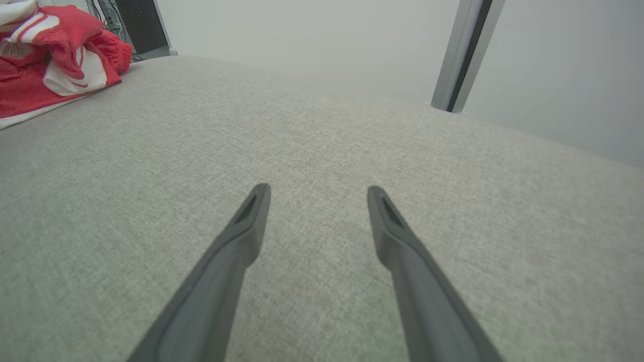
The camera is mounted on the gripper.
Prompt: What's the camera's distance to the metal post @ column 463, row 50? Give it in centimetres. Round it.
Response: ~45 cm

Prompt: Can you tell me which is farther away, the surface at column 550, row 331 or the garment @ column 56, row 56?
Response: The garment @ column 56, row 56

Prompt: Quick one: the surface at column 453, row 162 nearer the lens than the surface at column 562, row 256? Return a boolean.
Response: False

